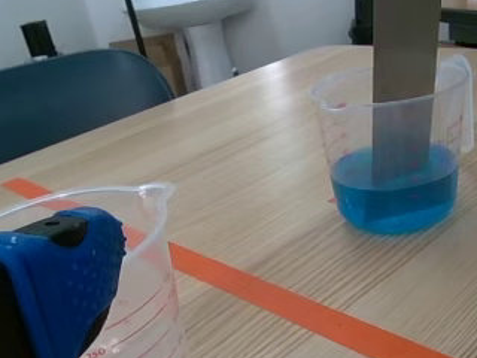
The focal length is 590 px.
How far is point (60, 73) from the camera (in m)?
0.685
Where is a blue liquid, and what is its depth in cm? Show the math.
Position in the image: (412, 203)
Edge pixels: (335, 194), (456, 186)
Size in the image = √((456 - 335)² + (194 - 186)²) = 121 px
True size ≈ 7.3 cm
Depth = focal length · true size / size in the image = 590 · 7.3 / 121 = 35.6 cm
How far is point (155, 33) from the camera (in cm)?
246.5
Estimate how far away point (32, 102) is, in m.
0.666
